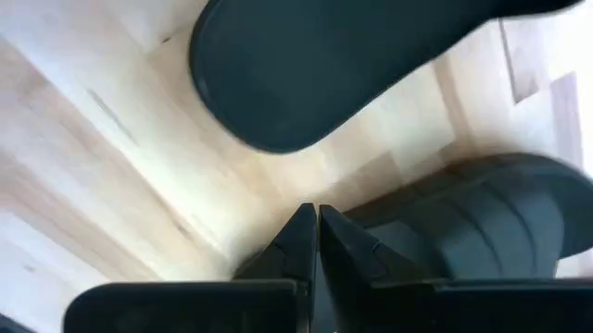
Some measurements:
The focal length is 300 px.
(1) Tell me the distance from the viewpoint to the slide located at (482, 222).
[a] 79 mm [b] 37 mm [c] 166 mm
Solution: c
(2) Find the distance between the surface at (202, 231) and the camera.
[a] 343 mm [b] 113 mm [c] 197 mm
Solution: c
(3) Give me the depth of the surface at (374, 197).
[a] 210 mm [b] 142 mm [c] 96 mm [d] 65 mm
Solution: a
